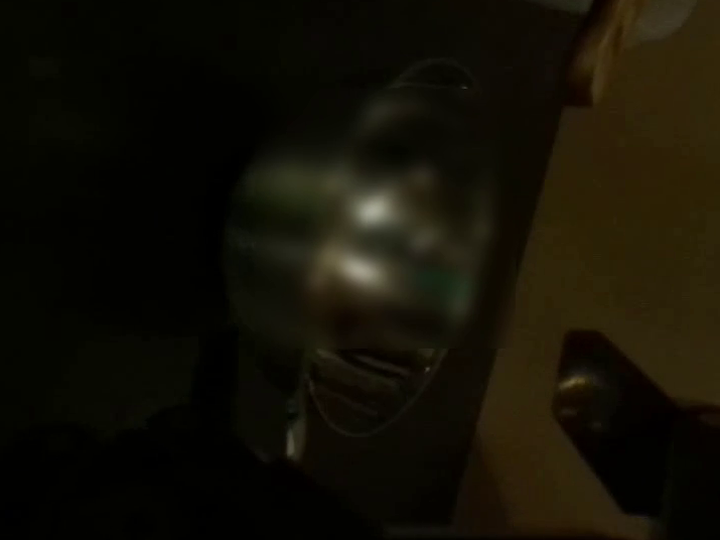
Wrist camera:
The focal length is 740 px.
The depth of pixel <96, 93> is 194mm.
Looking at pixel <560, 155> and the shiny metal cup seen at <356, 243>, the camera sits closer to the shiny metal cup seen at <356, 243>.
distance from the shiny metal cup seen at <356, 243> to pixel <661, 331> is roughly 336mm
